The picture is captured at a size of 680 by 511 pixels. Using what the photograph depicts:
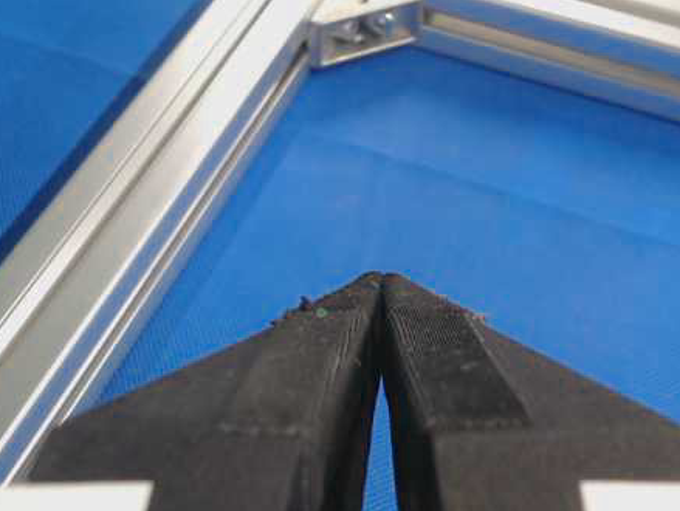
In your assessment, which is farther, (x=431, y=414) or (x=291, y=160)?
(x=291, y=160)

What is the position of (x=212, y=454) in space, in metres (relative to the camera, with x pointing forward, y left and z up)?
(0.074, 0.010, -0.015)

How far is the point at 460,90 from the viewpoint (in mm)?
341

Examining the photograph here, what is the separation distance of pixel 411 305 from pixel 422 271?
16.6cm

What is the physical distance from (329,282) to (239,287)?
0.026 metres

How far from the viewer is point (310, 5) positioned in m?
0.327

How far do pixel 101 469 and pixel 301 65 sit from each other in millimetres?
274

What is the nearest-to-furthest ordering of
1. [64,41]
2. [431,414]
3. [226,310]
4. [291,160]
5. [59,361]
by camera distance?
[431,414] < [59,361] < [226,310] < [291,160] < [64,41]

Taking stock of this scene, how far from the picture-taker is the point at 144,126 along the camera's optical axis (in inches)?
11.56

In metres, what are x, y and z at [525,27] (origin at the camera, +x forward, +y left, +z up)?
(0.334, -0.063, 0.078)

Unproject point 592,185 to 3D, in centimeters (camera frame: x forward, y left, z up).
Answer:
(31.5, -8.1, 2.3)

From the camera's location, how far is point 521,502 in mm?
69

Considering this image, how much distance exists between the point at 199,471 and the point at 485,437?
0.072 ft

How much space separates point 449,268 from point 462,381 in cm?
19.9

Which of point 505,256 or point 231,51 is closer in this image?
point 505,256

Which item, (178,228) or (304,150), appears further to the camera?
(304,150)

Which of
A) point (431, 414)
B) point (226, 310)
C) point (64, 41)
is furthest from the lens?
point (64, 41)

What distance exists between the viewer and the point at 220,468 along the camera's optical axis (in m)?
0.073

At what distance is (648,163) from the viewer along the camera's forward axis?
323 mm

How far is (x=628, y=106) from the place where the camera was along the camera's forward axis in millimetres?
337

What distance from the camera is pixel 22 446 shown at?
0.765 feet

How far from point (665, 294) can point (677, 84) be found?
8.3 centimetres

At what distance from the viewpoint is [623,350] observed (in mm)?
275
